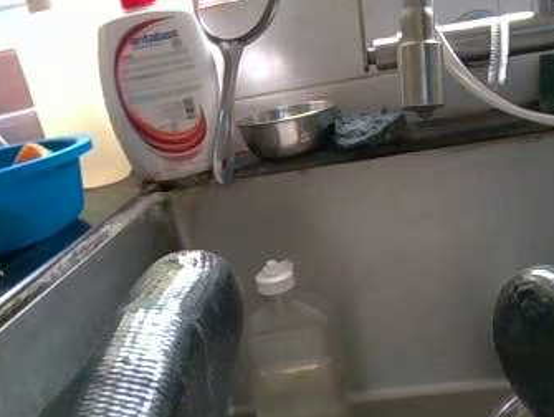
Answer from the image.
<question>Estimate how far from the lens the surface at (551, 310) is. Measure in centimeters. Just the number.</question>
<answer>8.3</answer>
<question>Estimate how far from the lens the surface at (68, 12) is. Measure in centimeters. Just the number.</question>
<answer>56.7</answer>
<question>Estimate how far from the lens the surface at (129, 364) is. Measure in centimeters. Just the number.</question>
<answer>6.6</answer>
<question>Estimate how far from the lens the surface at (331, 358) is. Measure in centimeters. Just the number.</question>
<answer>51.9</answer>
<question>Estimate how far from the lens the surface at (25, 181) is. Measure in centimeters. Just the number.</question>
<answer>42.4</answer>
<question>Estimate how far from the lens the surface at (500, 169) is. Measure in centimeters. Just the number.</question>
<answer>49.9</answer>
